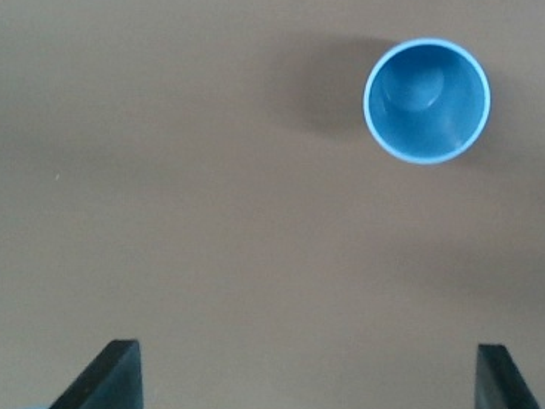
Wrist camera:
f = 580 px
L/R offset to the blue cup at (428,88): Right 0.07 m
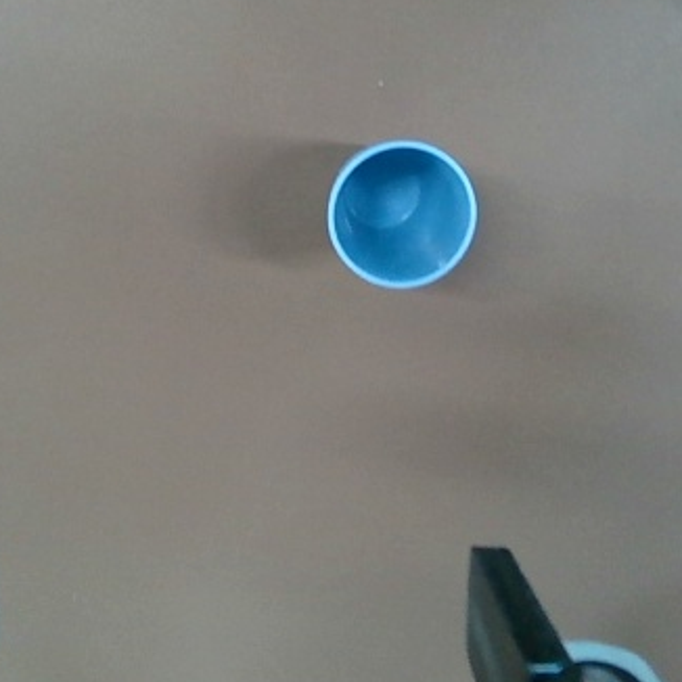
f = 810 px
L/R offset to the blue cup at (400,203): Right 0.09 m
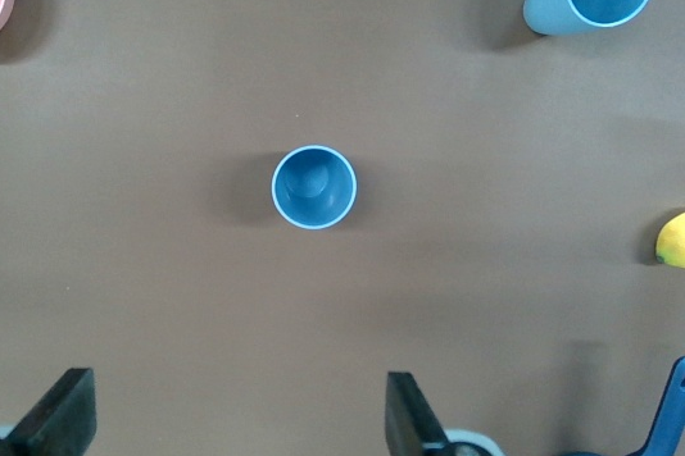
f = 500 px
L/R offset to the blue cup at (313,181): Right 0.05 m
